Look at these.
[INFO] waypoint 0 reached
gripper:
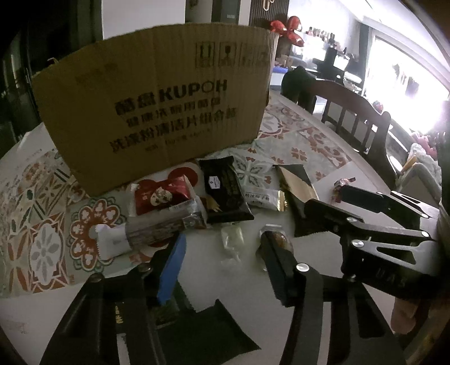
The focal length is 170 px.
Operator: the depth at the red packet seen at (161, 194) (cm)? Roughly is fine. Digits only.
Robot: 15
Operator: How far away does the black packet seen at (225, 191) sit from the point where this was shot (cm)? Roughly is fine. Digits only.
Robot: 16
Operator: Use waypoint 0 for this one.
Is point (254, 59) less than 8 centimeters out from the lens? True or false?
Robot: False
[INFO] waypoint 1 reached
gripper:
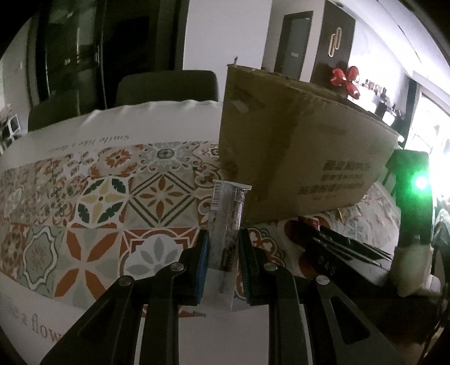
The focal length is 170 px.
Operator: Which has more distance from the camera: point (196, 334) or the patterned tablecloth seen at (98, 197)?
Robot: patterned tablecloth seen at (98, 197)
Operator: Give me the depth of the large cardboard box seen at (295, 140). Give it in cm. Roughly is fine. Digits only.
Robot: 12
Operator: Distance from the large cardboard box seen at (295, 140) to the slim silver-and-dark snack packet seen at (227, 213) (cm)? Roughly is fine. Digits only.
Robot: 7
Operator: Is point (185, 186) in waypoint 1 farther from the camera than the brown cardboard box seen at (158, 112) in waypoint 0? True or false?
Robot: True
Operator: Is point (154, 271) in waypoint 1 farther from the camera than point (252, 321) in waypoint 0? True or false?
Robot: True
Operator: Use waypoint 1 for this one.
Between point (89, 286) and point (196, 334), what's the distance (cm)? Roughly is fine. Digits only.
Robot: 11
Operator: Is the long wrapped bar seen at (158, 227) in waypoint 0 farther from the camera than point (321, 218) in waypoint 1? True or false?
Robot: False
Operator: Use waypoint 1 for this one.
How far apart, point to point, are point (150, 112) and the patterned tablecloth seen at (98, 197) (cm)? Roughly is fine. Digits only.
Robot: 34
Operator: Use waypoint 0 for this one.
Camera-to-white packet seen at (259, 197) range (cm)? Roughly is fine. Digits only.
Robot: 16
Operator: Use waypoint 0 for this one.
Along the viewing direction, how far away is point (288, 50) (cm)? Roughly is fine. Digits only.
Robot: 180
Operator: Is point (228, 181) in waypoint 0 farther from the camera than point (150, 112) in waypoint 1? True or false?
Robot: False
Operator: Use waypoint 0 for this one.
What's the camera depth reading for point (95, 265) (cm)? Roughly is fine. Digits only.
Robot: 12
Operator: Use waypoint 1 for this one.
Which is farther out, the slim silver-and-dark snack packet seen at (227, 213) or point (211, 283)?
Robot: slim silver-and-dark snack packet seen at (227, 213)
